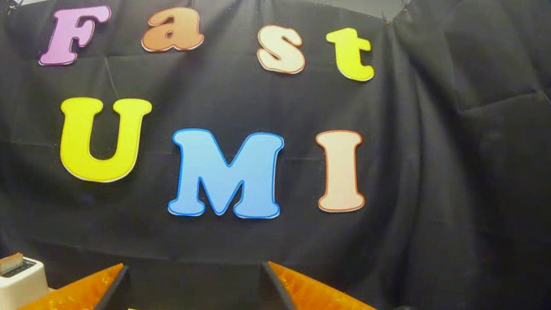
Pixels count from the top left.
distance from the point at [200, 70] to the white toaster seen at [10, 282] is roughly 896 mm
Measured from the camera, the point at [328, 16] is 1028 mm away.
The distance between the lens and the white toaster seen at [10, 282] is 324 mm.
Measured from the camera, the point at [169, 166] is 768 mm away.
